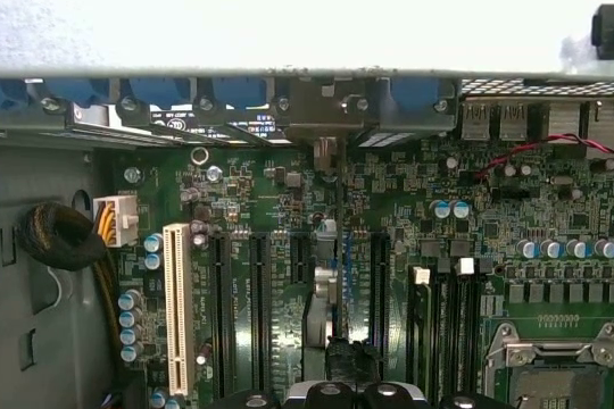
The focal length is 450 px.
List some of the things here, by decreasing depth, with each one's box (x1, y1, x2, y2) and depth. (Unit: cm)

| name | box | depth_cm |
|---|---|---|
| black memory slot | [406, 267, 421, 384] | 23.2 |
| black memory slot | [208, 233, 235, 398] | 23.2 |
| black memory slot | [249, 233, 272, 391] | 23.1 |
| blue capacitor | [149, 389, 169, 409] | 23.1 |
| black memory slot | [437, 275, 462, 395] | 23.1 |
| black memory slot | [459, 276, 481, 393] | 23.0 |
| black memory slot | [370, 233, 390, 360] | 22.8 |
| black memory slot | [290, 232, 314, 284] | 22.8 |
| blue capacitor | [121, 343, 143, 364] | 22.6 |
| blue capacitor | [118, 308, 142, 328] | 22.6 |
| blue capacitor | [117, 289, 142, 311] | 22.5 |
| blue capacitor | [143, 233, 164, 253] | 22.3 |
| white pci slot | [163, 224, 194, 397] | 21.9 |
| white power connector | [93, 195, 139, 248] | 21.1 |
| black cable bundle | [17, 202, 107, 272] | 17.3 |

